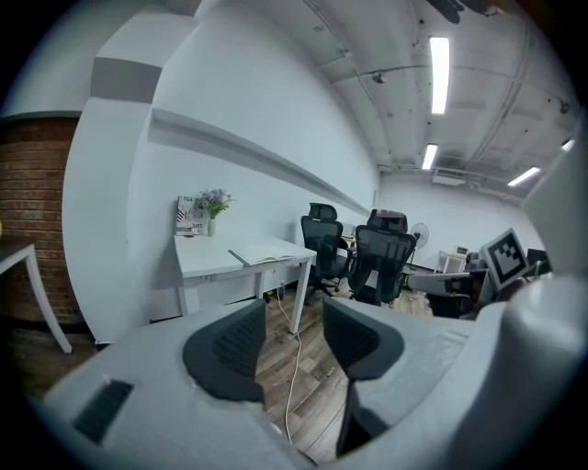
Q: how far away is the notebook at (265,260) from the camera in this shot
Answer in meters. Digits only.
A: 0.605
Q: Of the spot at pixel (386,259) and the spot at pixel (329,160), is the latter farther from the camera? (Y/N)
A: Y
Q: How much distance separates the camera from the spot at pixel (392,144) in meters? Digits only.
A: 2.788
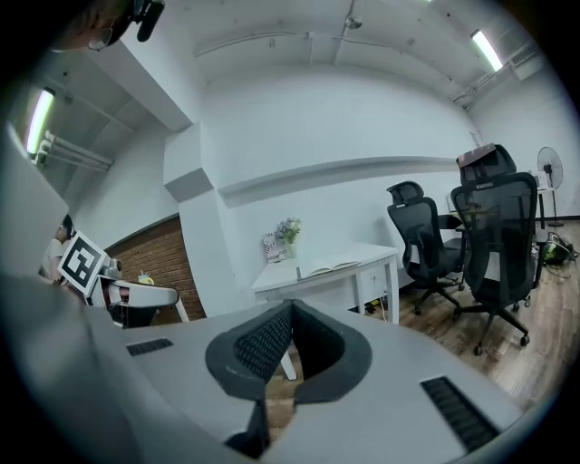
Q: how far away is the notebook at (330,268) from the camera in this shot
Answer in meters. Digits only.
A: 0.605
Q: Of the spot at pixel (390,258) and the spot at pixel (227,248), is the latter farther from the camera? (Y/N)
A: Y
Q: How much distance separates the camera from the spot at pixel (200,269) in meters? Digits only.
A: 1.035
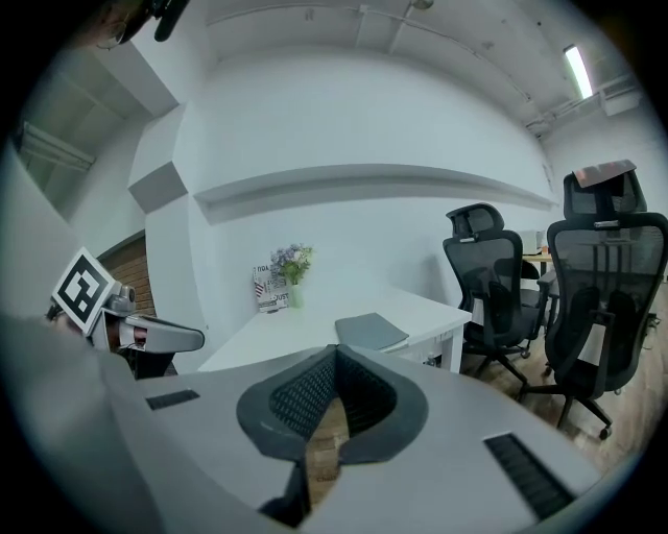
Q: how far away is the notebook at (372,331) from the camera in this shot
Answer in meters. Digits only.
A: 0.419
Q: How much distance separates the camera from the spot at pixel (436,265) in meters? Digits only.
A: 1.025
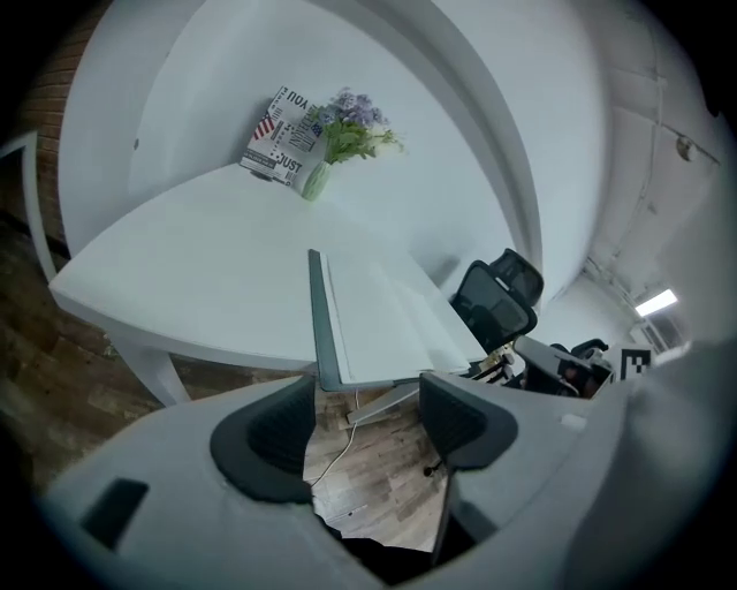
Q: how far away is the notebook at (379,318) from the camera in this shot
Answer in meters. Digits only.
A: 0.229
Q: How much distance separates the camera from the spot at pixel (426,161) in meters? Digits only.
A: 0.575
